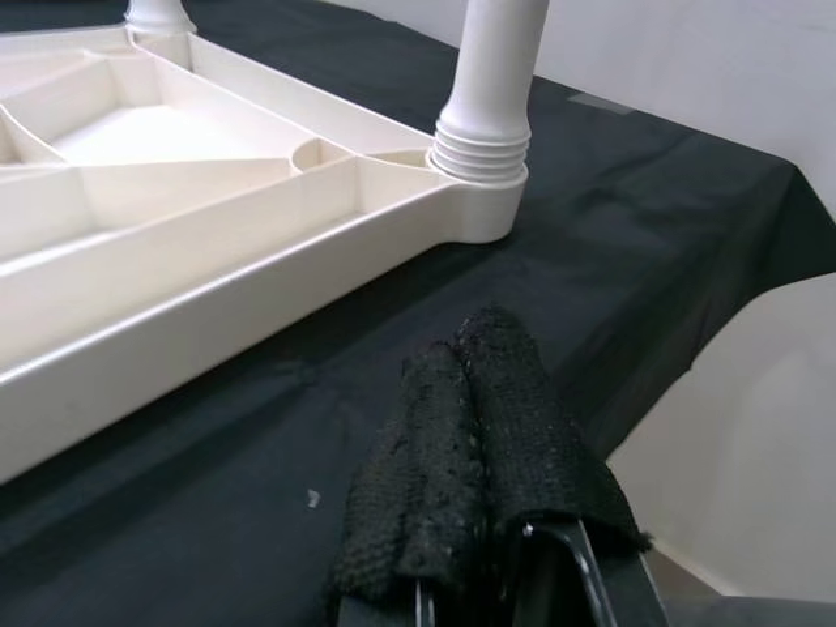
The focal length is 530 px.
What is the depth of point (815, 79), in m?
0.47
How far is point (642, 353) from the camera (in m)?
0.31
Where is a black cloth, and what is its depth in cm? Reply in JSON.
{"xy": [175, 519], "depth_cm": 17.2}
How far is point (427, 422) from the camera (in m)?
0.07
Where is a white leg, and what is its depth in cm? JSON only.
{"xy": [483, 131], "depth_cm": 27.6}
